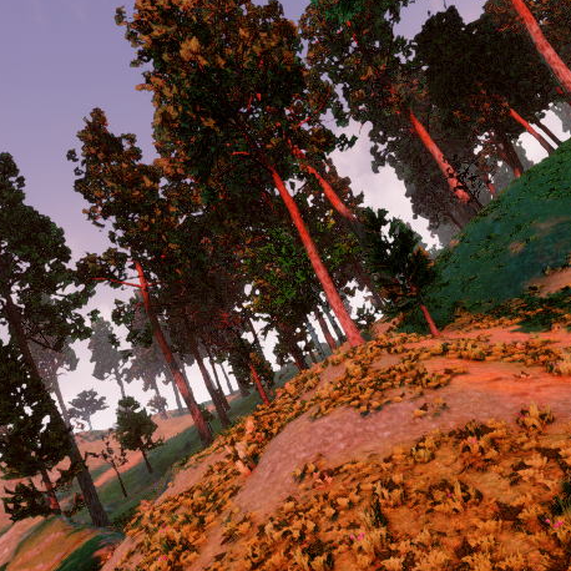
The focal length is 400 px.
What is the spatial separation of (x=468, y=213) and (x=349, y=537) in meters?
39.1

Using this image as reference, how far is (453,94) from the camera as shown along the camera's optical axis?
40793mm

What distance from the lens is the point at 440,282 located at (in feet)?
76.4

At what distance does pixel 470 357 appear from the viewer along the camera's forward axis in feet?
31.6

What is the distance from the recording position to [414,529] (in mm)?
5024

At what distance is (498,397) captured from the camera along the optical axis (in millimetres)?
7247

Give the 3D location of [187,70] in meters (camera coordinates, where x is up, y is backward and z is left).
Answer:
(9.57, -18.64, 4.29)

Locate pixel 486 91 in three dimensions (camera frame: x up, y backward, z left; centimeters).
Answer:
(1881, -3856, -1975)

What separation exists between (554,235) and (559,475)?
16.8 meters

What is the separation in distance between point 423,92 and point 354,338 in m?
59.4

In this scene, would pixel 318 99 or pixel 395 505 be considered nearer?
pixel 395 505

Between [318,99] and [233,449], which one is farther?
[318,99]

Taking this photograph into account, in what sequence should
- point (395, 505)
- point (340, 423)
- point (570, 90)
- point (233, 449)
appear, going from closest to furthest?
point (395, 505) → point (340, 423) → point (233, 449) → point (570, 90)

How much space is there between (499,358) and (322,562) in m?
7.07

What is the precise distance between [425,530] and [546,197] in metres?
21.6

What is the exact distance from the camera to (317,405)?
941 centimetres

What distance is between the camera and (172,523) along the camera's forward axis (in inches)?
376

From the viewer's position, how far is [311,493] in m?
6.88

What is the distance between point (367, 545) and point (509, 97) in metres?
49.4

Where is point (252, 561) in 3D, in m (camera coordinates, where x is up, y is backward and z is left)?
(-4.34, -6.11, 0.50)

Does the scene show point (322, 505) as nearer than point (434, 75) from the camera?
Yes

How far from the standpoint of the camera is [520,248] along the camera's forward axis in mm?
19169

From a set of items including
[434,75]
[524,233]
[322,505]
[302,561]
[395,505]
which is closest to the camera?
[302,561]
